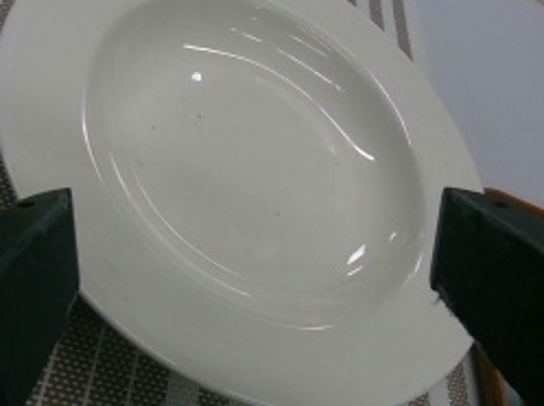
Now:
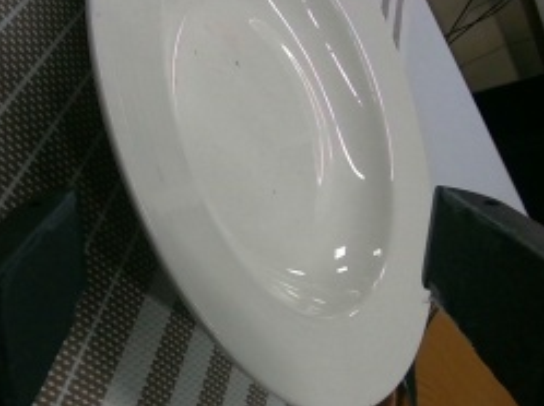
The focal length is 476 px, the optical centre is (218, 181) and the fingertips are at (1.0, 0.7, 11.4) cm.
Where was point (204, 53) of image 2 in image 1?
[162, 124]
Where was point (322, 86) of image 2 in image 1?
[300, 88]
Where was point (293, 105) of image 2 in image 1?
[275, 122]
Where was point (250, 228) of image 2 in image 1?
[258, 259]
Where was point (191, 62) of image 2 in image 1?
[150, 138]
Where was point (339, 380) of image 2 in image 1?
[370, 381]
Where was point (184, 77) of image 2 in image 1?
[147, 153]
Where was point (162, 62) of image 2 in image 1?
[96, 172]
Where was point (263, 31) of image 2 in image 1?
[217, 75]
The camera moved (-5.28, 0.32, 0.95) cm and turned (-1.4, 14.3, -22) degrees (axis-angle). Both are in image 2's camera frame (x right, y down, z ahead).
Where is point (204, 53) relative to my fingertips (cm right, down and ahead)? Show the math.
Same point in image 1: (162, 124)
Lens distortion: small
Corrected for the turn = (162, 124) rotated by (1.4, -14.3, 22) degrees = (68, 67)
Shift in x = 68 − 204 = -136 px
Pixels from centre = 68 − 218 = -150 px
Depth = (focal length × move right − pixels from centre × move ahead) / shift = (476 × (-5.28) − (-150) × 0.95) / (-136) = (-2513.28 − (-142.5)) / (-136) = -2370.78 / (-136) = 17.4 cm
Right of the camera = (x − centre x) × depth / focal length = (204 − 218) × 17.4 / 476 = -0.5 cm
Down from the camera = (y − centre y) × depth / focal length = (53 − 181) × 17.4 / 476 = -4.7 cm
Offset = (right, down, depth) − fingertips = (-0.5, -4.7, 17.4) − (1.0, 0.7, 11.4) = (-1.5, -5.4, 6.0) cm
Would closing now pinch that exact spot? no
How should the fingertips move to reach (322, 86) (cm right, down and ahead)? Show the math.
Same point in image 1: (300, 88)
Lens distortion: small
Corrected for the turn = (300, 88) rotated by (1.4, -14.3, 22) degrees = (214, 93)
Shift in x = 214 − 322 = -108 px
Pixels from centre = 214 − 218 = -4 px
Depth = (focal length × move right − pixels from centre × move ahead) / shift = (476 × (-5.28) − (-4) × 0.95) / (-108) = (-2513.28 − (-3.8)) / (-108) = -2509.48 / (-108) = 23.2 cm
Right of the camera = (x − centre x) × depth / focal length = (322 − 218) × 23.2 / 476 = 5.1 cm
Down from the camera = (y − centre y) × depth / focal length = (86 − 181) × 23.2 / 476 = -4.6 cm
Offset = (right, down, depth) − fingertips = (5.1, -4.6, 23.2) − (1.0, 0.7, 11.4) = (4.1, -5.3, 11.8) cm
Would closing now pinch that exact spot? no
